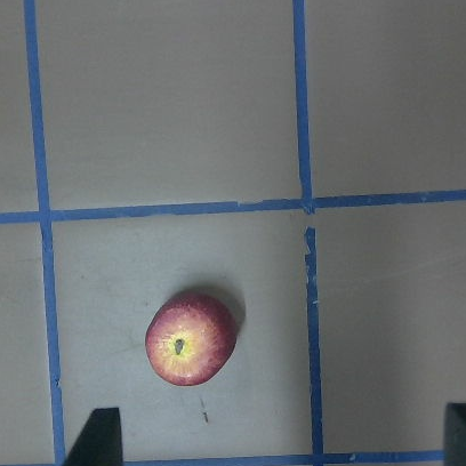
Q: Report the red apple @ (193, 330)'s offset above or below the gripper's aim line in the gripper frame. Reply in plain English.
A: Move 5.6 cm down.
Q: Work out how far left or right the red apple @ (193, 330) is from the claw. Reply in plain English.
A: Something like 5.0 cm left.
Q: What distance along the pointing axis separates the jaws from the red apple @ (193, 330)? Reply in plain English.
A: Still 26.1 cm.
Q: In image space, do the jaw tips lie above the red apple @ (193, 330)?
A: No.
